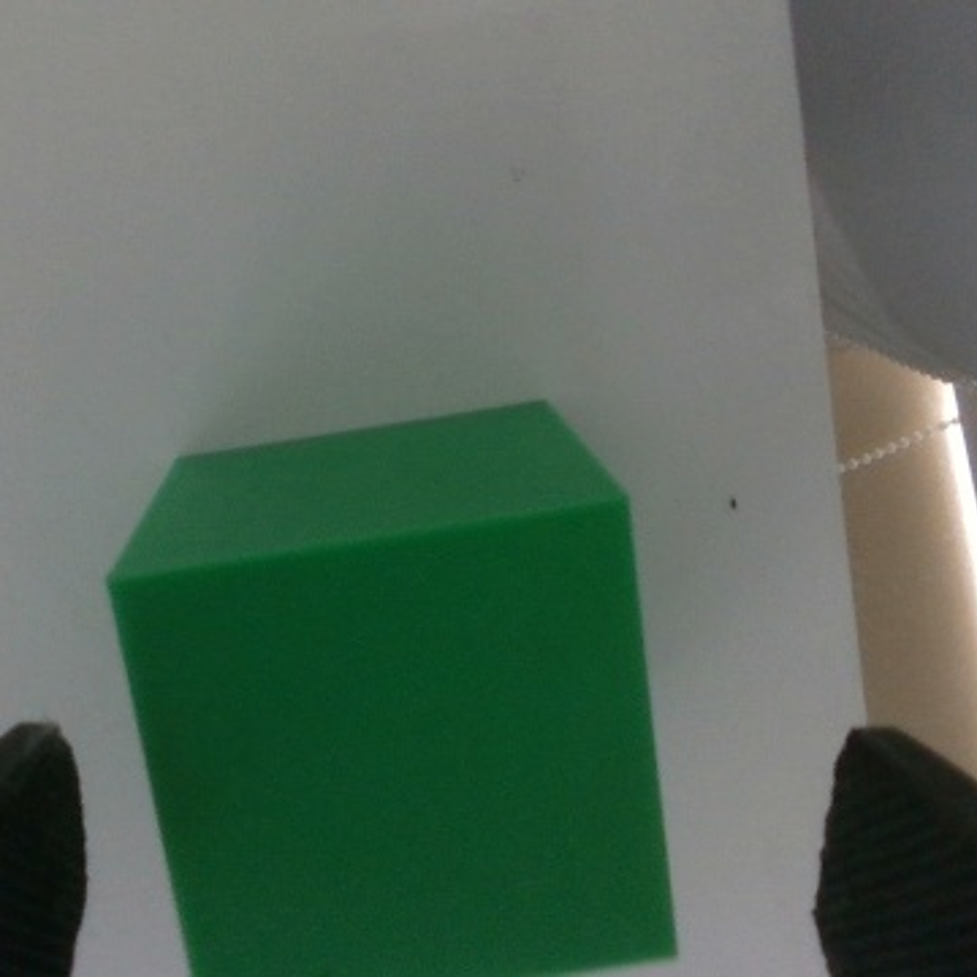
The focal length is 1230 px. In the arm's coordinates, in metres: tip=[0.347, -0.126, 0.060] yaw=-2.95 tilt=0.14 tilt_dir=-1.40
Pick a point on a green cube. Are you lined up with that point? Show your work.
Green cube: at (389, 690)
Going straight down, the gripper lands at: (457, 800)
Gap right in the image ≈ -0.007 m
Gap up in the image ≈ 0.012 m
Image right, in the arm's axes = (cos(yaw), sin(yaw)) = (cos(-2.95), sin(-2.95)) = (-0.982, -0.190)
Image up, in the arm's axes = (-sin(yaw), cos(yaw)) = (0.190, -0.982)
Move = gap right · image right + gap up · image up = -0.007 · (-0.982, -0.190) + 0.012 · (0.190, -0.982) = (0.009, -0.010) m
New position = tip + move = (0.347, -0.126) + (0.009, -0.010) = (0.356, -0.136) m
Distance to move = √(0.009² + (-0.010)²) = 0.013 m
Lined up (within 0.02 m)? 0.013 < 0.02, so yes
